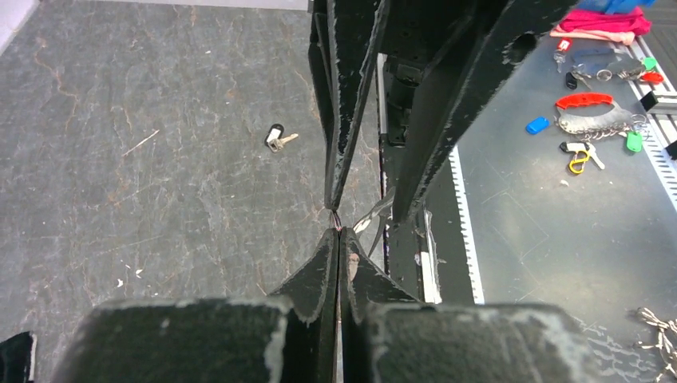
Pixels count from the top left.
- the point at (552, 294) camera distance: 465 mm
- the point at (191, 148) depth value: 557 mm
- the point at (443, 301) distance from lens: 453 mm
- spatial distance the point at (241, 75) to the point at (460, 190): 444 mm
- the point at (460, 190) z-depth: 539 mm
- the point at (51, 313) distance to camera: 425 mm
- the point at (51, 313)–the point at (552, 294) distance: 649 mm
